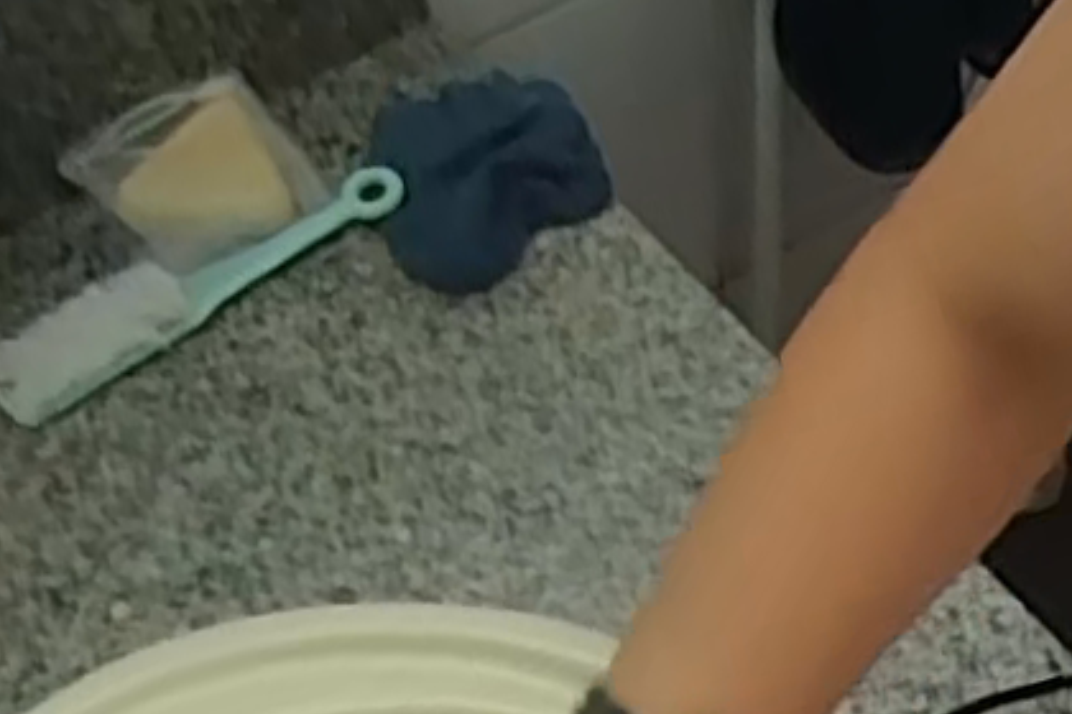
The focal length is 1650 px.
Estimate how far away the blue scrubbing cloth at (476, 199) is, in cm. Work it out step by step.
Endpoints: (383, 233), (607, 167)
Real size ≈ 11.1 cm
Apparent size = √((607 - 383)² + (233 - 167)²) = 234 px
Depth = focal length × real size / apparent size = 1650 × 11.1 / 234 = 78.3 cm
